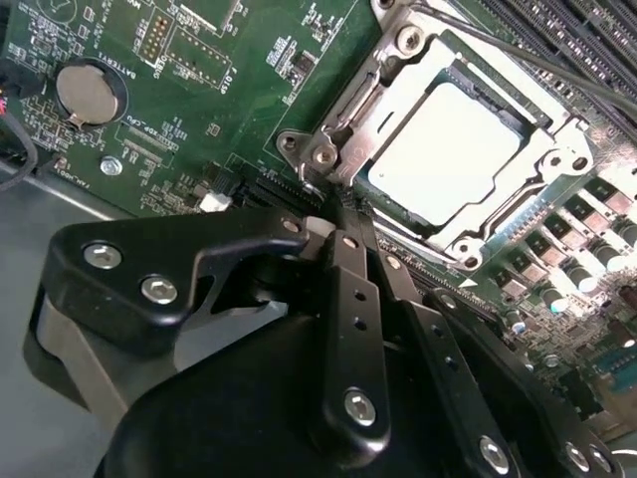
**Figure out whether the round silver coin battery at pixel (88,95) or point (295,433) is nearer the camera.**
point (295,433)

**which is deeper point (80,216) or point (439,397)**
point (80,216)

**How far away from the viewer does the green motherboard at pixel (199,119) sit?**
14.2 cm

